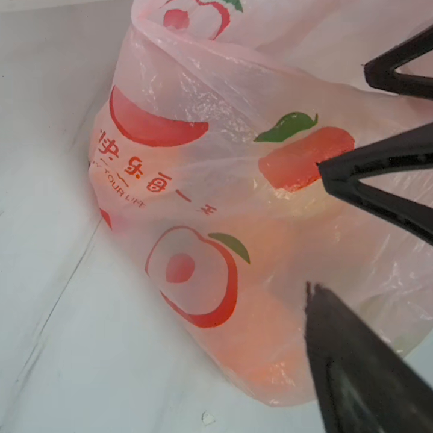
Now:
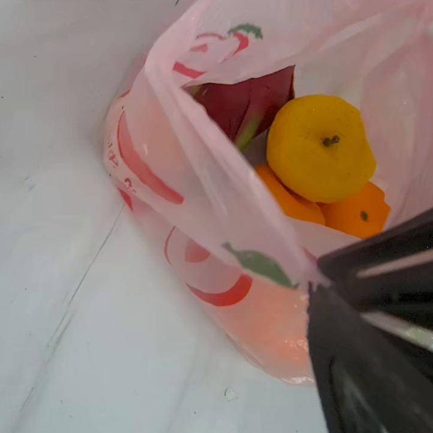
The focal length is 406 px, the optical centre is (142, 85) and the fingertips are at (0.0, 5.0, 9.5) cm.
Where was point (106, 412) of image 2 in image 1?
out of view
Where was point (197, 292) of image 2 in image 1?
[179, 311]
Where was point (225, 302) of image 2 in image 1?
[208, 324]
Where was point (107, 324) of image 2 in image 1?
[81, 353]
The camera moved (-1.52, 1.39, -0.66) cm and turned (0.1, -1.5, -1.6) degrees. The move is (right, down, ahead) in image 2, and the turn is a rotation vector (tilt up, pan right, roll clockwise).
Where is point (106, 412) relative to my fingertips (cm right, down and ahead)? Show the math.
In image 1: out of view, so can't triangulate
Estimated depth ≈ 25.9 cm
Right of the camera ≈ -2.3 cm
Down from the camera ≈ 19.6 cm
Offset = (right, down, depth) - fingertips = (-2.3, 19.6, 25.9) - (0.0, 5.0, 9.5) = (-2.3, 14.6, 16.4) cm
Between the fingers? no
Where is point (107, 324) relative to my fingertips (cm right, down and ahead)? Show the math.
In image 1: (81, 353)
Lens distortion: small
Corrected for the turn = (81, 353) rotated by (-0.1, 1.5, 1.6) degrees = (84, 351)
Parallax in y = 351 - 324 = 27 px
Pixels from centre = 351 - 85 = 266 px
Depth = (focal length * move down - pixels from centre * move ahead) / parallax = (406 * 1.39 - 266 * (-0.66)) / 27 = (564.34 - (-175.56)) / 27 = 739.9 / 27 = 27.4 cm
Right of the camera ≈ -2.4 cm
Down from the camera ≈ 15.2 cm
Offset = (right, down, depth) - fingertips = (-2.4, 15.2, 27.4) - (0.0, 5.0, 9.5) = (-2.4, 10.2, 17.9) cm
Between the fingers? no
